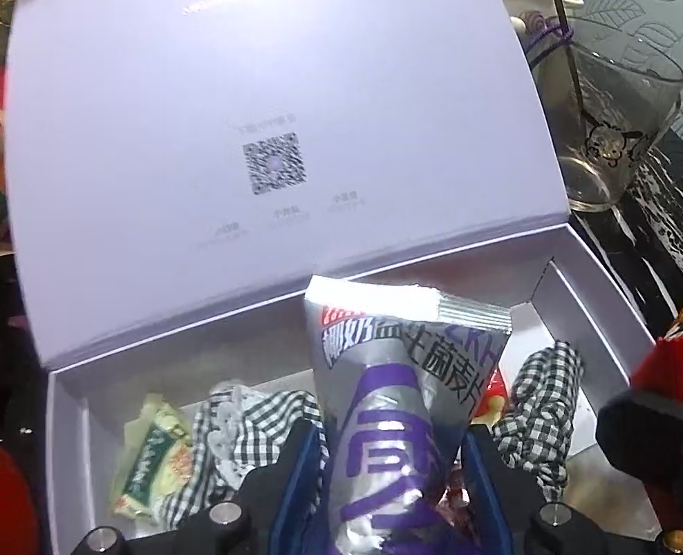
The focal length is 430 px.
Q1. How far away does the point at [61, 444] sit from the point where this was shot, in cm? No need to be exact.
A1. 12 centimeters.

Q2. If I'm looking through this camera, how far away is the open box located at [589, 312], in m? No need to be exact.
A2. 0.15 meters.

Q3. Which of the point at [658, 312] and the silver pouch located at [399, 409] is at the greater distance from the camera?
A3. The point at [658, 312].

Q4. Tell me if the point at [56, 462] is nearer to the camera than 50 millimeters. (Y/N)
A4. N.

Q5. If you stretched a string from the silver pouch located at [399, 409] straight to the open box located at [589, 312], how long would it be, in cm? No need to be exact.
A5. 11 centimeters.

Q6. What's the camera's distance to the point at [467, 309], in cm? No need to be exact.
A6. 12 centimeters.

